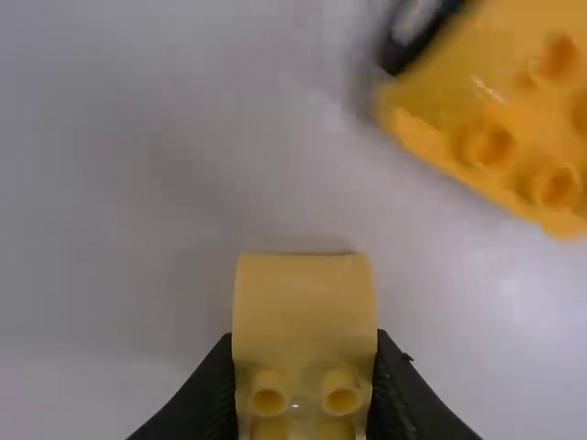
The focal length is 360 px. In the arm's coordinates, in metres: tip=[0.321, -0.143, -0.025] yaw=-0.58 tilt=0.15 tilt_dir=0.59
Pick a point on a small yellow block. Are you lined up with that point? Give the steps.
Small yellow block: pixel (303, 312)
Spot straight below the gripper: (303, 353)
Offset right in the image ≈ -0.001 m
Offset up in the image ≈ 0.022 m
Image right, in the arm's axes = (cos(yaw), sin(yaw)) = (cos(-0.58), sin(-0.58)) = (0.836, -0.548)
Image up, in the arm's axes = (-sin(yaw), cos(yaw)) = (0.548, 0.836)
Move = offset right * image right + offset up * image up = -0.001 * (0.836, -0.548) + 0.022 * (0.548, 0.836) = (0.011, 0.019) m
Goal = tip + move = (0.321, -0.143) + (0.011, 0.019) = (0.332, -0.124) m
Distance to move = sqrt(0.011^2 + 0.019^2) = 0.022 m
Lined up (within 0.02 m)? 0.022 >= 0.02, so no
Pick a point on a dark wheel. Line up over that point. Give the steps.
Dark wheel: pixel (417, 33)
Spot straight below the gripper: (303, 353)
Offset right in the image ≈ 0.019 m
Offset up in the image ≈ 0.075 m
Image right, in the arm's axes = (cos(yaw), sin(yaw)) = (cos(-0.58), sin(-0.58)) = (0.836, -0.548)
Image up, in the arm's axes = (-sin(yaw), cos(yaw)) = (0.548, 0.836)
Move = offset right * image right + offset up * image up = 0.019 * (0.836, -0.548) + 0.075 * (0.548, 0.836) = (0.057, 0.052) m
Goal = tip + move = (0.321, -0.143) + (0.057, 0.052) = (0.378, -0.091) m
Distance to move = sqrt(0.057^2 + 0.052^2) = 0.077 m
Already lined up (within 0.02 m)? 0.077 >= 0.02, so no
